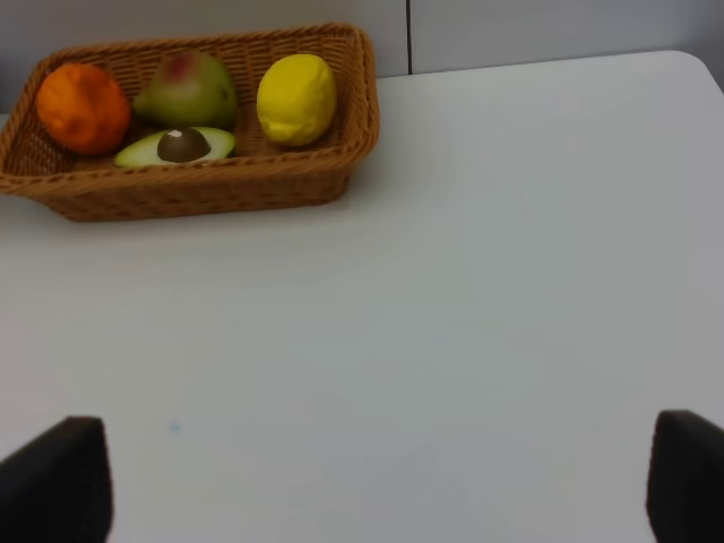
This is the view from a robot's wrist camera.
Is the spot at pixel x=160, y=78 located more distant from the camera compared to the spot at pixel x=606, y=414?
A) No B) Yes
B
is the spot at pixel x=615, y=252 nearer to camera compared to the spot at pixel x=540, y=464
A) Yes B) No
B
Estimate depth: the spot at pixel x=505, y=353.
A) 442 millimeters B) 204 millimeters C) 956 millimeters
A
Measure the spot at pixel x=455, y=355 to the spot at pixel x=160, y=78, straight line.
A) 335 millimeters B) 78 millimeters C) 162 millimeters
A
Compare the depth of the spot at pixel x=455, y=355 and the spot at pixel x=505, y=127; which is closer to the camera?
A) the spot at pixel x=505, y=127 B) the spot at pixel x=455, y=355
B
